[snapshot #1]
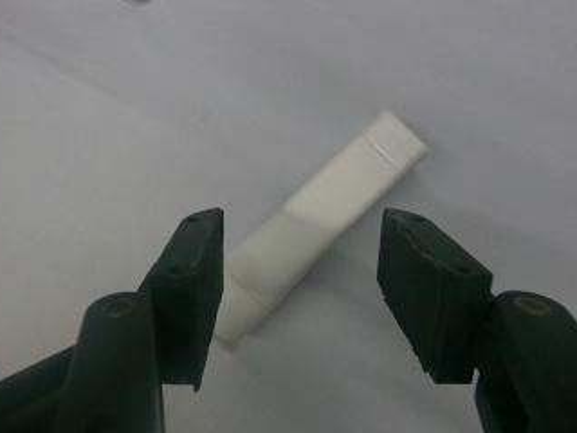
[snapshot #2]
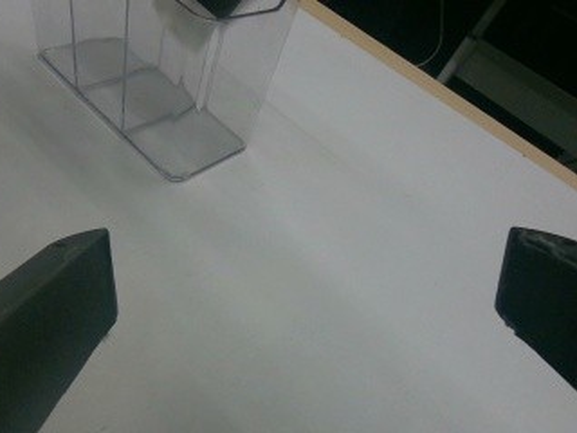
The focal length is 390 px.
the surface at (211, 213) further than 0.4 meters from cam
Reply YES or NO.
NO
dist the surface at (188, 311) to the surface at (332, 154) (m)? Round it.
0.15
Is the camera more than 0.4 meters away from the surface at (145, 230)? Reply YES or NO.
NO
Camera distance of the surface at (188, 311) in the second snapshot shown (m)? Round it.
0.16
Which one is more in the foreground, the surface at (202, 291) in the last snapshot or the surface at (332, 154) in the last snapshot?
surface at (202, 291) in the last snapshot
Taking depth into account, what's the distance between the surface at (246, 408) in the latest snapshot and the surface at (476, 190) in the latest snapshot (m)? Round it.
0.23
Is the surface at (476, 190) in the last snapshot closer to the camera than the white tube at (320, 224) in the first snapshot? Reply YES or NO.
NO
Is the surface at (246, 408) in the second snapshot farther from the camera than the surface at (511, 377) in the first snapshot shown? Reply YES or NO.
YES
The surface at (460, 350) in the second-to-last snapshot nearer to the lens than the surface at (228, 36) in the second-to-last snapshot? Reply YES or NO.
YES
